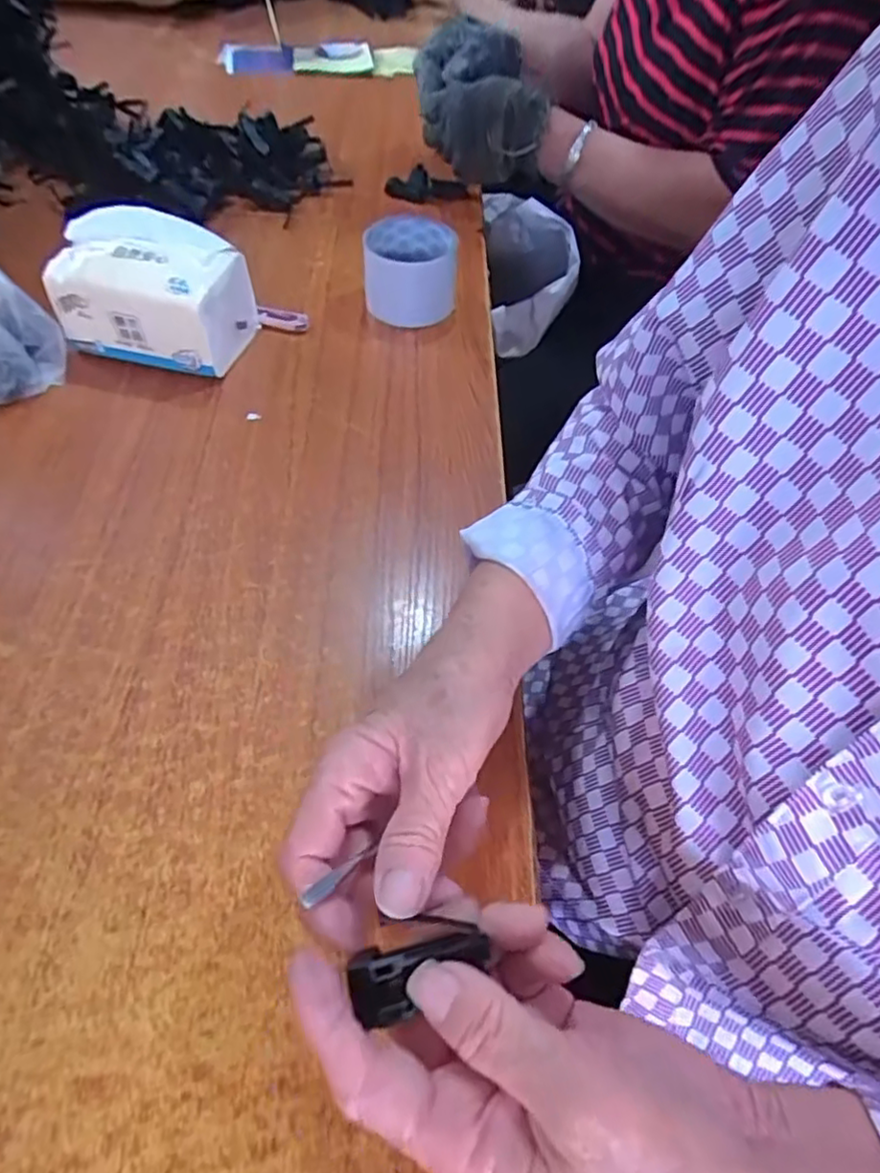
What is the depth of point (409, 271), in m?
0.560
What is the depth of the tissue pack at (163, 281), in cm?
52.9
